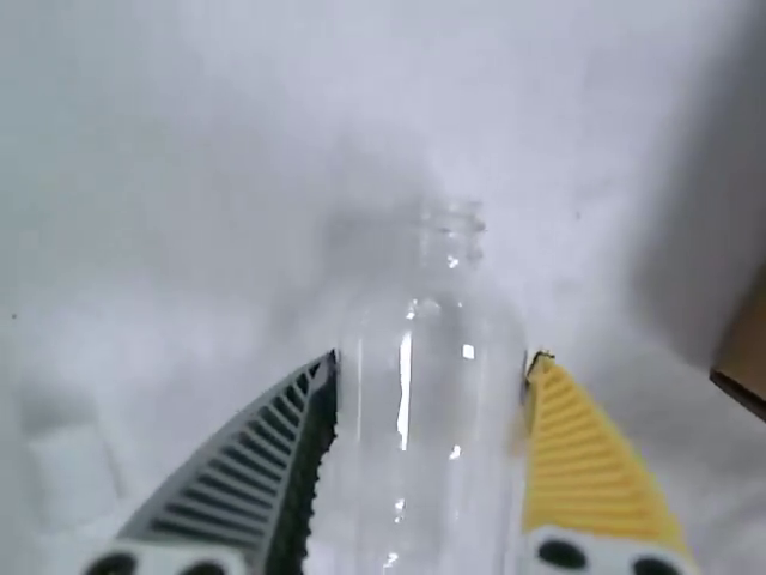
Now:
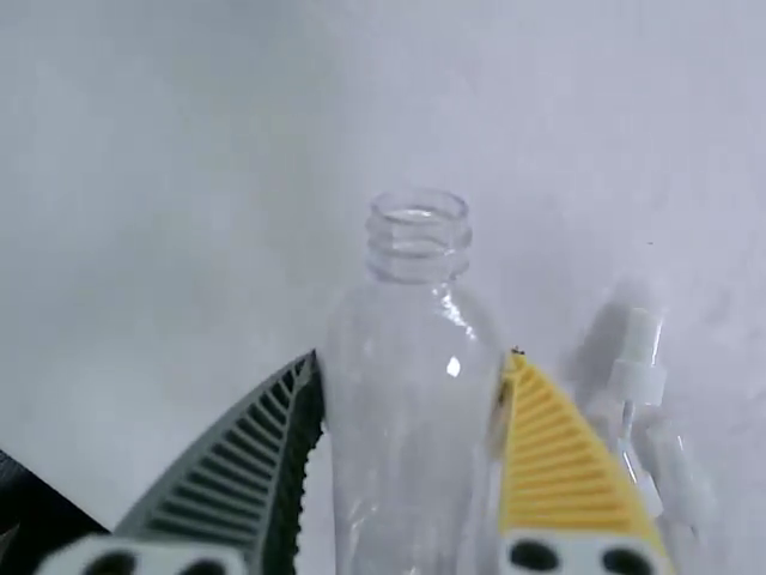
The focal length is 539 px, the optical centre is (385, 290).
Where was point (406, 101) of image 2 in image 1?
out of view
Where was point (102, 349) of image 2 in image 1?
out of view
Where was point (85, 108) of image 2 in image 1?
out of view
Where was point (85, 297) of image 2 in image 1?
out of view
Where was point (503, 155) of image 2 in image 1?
out of view
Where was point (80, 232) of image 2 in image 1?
out of view
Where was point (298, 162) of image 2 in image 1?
out of view
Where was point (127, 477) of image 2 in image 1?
out of view
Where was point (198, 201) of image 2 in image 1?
out of view
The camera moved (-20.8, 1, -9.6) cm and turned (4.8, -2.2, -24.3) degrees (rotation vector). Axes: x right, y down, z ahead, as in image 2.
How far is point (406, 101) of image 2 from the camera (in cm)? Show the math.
In image 1: out of view, so can't triangulate
Depth ≈ 25.2 cm
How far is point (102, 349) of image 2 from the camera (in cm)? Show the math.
In image 1: out of view, so can't triangulate
Depth ≈ 28.2 cm
